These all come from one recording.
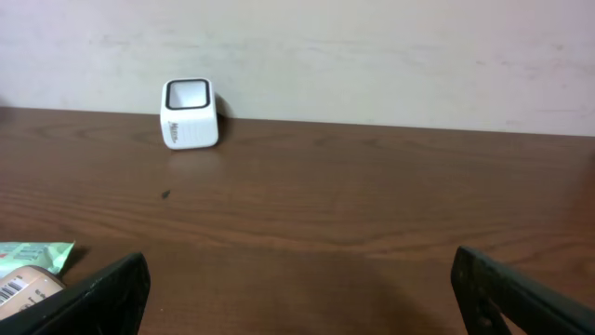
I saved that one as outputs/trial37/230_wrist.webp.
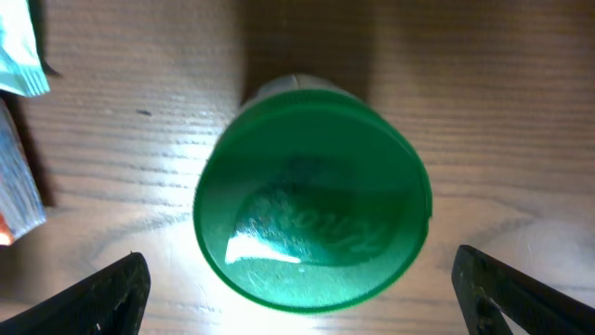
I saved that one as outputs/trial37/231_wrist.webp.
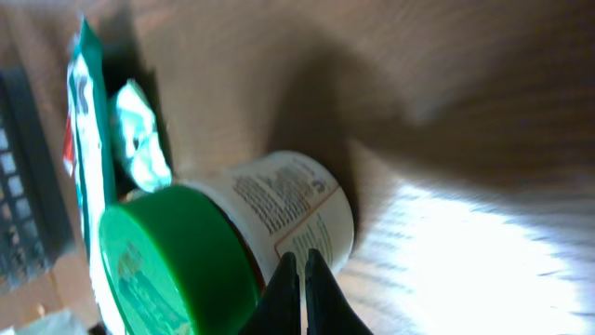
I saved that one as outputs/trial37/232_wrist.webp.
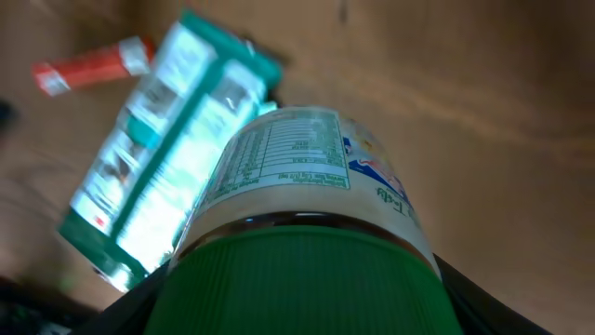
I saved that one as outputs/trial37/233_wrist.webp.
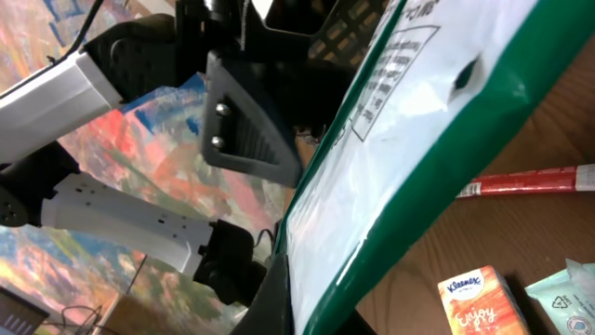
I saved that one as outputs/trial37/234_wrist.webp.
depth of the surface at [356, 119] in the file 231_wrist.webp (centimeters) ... 8.1
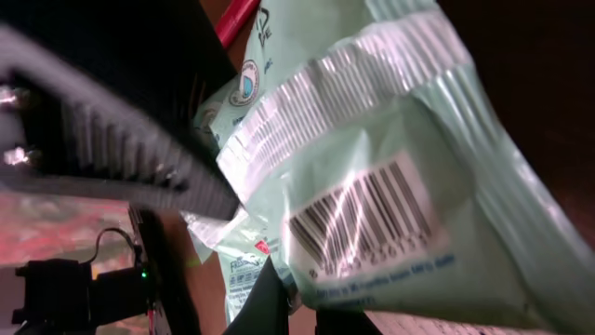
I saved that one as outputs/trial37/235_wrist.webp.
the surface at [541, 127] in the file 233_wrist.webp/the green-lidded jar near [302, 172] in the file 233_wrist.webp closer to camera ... green-lidded jar near [302, 172] in the file 233_wrist.webp
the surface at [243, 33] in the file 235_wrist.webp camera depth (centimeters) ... 25.8
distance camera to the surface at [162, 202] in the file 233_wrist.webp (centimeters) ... 32.4
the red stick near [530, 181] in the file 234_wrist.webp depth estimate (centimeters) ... 30.7
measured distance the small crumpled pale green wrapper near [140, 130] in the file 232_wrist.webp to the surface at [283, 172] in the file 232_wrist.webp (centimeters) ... 14.8
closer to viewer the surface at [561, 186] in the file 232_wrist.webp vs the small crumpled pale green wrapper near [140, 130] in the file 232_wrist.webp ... surface at [561, 186] in the file 232_wrist.webp
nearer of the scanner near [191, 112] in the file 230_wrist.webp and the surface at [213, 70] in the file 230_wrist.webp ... scanner near [191, 112] in the file 230_wrist.webp
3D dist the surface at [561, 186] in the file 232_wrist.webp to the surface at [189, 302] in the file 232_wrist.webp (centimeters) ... 11.3
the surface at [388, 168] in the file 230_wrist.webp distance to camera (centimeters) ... 45.7
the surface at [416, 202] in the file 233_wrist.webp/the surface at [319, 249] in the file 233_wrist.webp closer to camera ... surface at [319, 249] in the file 233_wrist.webp
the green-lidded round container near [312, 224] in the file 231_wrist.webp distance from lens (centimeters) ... 8.4
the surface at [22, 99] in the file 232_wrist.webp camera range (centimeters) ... 46.2
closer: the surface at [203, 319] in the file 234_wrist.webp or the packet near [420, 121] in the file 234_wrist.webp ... packet near [420, 121] in the file 234_wrist.webp
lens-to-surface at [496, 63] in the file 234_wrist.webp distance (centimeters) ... 5.3
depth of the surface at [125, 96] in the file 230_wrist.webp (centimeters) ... 60.2
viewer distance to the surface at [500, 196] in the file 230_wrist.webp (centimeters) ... 40.5
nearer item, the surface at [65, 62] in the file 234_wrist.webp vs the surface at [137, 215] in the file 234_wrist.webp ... surface at [65, 62] in the file 234_wrist.webp
